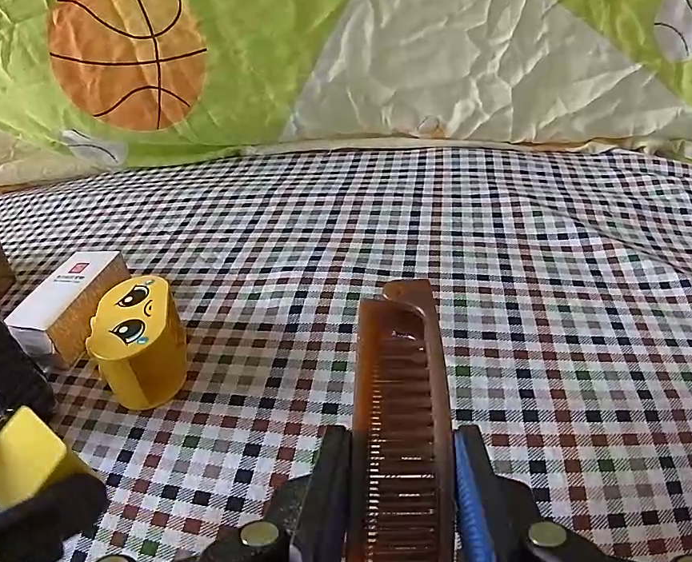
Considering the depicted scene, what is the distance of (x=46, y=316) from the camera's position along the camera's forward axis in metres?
0.219

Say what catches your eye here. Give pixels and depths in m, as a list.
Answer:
- brown comb (400, 451): 0.111 m

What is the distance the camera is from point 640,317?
0.219 m

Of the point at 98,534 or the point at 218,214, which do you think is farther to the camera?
the point at 218,214

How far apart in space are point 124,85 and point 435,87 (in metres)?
0.264

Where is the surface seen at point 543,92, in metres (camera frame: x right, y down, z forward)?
(0.161, -0.161, 0.367)

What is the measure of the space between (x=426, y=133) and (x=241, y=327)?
0.251 metres

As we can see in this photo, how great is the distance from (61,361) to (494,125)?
0.363 meters

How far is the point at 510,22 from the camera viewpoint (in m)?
0.337

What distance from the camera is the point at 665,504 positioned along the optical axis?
0.442ft

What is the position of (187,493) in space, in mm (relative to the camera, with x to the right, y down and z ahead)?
(-60, 76, 162)

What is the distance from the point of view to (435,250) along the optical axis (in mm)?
285

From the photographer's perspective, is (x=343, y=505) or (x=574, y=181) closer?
(x=343, y=505)

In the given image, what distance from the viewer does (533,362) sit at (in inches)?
7.95

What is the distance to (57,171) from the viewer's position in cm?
44.5

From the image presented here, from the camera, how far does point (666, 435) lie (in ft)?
0.523

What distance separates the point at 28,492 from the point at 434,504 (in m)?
0.110

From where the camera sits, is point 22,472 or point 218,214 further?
point 218,214
